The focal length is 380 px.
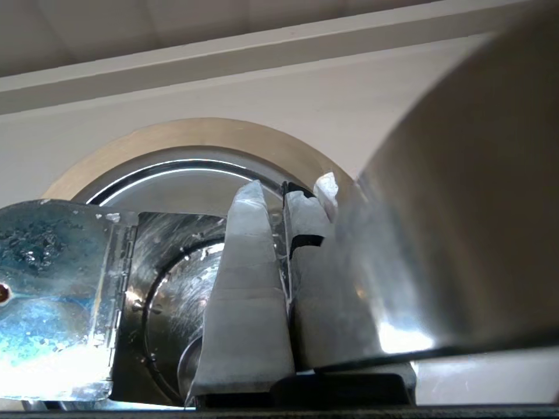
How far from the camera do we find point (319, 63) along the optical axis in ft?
1.057

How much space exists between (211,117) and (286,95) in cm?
6.6

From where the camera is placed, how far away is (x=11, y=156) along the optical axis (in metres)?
0.293

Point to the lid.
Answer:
(18, 280)

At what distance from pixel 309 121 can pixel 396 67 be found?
8.8 centimetres

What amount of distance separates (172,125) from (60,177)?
3.71 inches

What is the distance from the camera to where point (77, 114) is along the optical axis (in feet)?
1.004

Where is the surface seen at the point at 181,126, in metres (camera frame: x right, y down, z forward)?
(-0.079, -0.067, 0.296)

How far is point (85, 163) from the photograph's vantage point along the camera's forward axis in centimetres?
28.0

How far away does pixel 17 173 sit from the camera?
289 mm

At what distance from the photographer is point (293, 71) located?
0.320 m

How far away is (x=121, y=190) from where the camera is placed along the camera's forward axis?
10.92 inches

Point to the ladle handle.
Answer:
(483, 203)

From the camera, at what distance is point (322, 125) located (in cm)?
30.4

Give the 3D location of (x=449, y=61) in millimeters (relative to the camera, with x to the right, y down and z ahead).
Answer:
(139, -122, 321)

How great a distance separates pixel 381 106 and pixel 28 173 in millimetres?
291
